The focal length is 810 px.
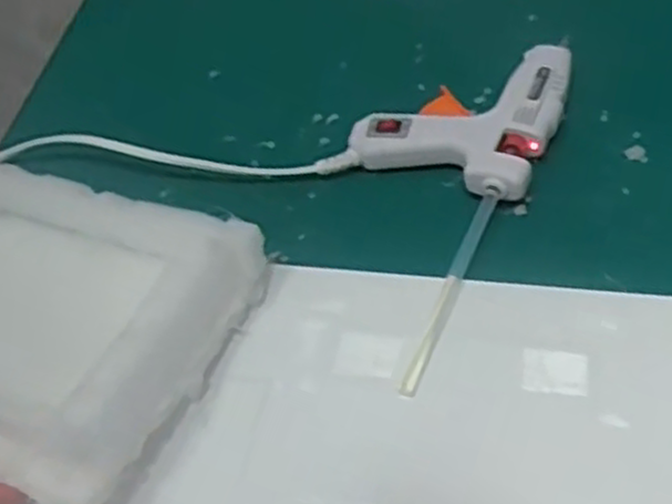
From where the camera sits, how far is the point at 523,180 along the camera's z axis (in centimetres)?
45.0

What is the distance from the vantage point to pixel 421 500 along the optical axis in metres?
0.359

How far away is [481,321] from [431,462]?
7.9 cm

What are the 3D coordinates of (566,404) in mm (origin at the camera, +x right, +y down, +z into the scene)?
(110, 73, 375)

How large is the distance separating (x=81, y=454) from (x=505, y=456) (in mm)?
185

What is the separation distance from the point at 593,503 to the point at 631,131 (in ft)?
0.790

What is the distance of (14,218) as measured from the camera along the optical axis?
47.5cm

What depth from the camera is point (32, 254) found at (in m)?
0.470

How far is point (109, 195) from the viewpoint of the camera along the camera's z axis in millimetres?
450

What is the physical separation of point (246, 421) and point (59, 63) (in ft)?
1.053

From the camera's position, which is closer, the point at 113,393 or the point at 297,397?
the point at 113,393

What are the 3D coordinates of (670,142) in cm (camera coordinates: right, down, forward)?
(20.1, -6.6, 47.7)

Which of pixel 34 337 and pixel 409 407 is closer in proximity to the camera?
pixel 409 407

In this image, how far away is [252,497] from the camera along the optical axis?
1.224 ft

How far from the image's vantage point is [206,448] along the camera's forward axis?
39.1cm

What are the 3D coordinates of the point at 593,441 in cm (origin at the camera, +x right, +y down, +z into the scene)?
(11.9, 8.8, 36.2)

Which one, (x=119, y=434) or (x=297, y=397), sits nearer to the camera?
(x=119, y=434)

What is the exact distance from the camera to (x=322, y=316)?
0.425 metres

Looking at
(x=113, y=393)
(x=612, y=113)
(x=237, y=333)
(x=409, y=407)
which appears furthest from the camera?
(x=612, y=113)

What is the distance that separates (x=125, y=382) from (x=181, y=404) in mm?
48

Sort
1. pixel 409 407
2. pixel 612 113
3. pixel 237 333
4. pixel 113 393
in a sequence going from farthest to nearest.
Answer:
pixel 612 113, pixel 237 333, pixel 409 407, pixel 113 393

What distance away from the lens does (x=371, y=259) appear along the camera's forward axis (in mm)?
464

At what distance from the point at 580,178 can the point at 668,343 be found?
123 mm
